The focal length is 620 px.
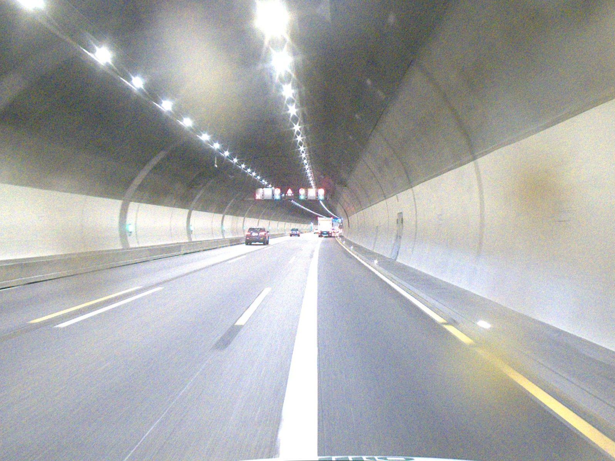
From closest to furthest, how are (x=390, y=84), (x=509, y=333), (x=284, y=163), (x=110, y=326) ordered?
1. (x=509, y=333)
2. (x=110, y=326)
3. (x=390, y=84)
4. (x=284, y=163)

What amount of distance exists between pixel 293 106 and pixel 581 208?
2512 cm

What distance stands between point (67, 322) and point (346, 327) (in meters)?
4.61

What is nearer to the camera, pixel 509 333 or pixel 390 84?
pixel 509 333

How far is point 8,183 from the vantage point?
2574cm

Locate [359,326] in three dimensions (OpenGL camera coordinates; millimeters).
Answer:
(830, -1462, -9885)

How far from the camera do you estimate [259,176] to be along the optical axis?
7639 centimetres

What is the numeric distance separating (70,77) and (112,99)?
4.06 metres

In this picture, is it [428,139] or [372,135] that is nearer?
[428,139]

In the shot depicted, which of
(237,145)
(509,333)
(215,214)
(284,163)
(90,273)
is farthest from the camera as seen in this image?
(215,214)

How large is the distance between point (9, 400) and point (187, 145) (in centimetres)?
3870

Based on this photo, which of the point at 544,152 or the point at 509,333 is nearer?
the point at 509,333

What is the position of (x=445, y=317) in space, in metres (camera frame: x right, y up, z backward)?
(2.44, -1.46, -10.90)

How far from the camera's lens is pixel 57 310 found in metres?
11.9

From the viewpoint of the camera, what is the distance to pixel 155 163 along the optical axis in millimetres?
41981

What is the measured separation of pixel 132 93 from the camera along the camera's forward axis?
91.5ft

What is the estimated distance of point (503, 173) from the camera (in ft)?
41.8

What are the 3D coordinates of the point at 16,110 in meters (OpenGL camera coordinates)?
(-10.52, 4.13, -22.90)

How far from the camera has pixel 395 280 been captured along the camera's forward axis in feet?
59.9

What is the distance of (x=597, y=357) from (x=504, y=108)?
5.80 metres

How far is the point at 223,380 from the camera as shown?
6.46m

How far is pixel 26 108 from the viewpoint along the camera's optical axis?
23275mm

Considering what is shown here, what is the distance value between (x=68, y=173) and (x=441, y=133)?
20.8m
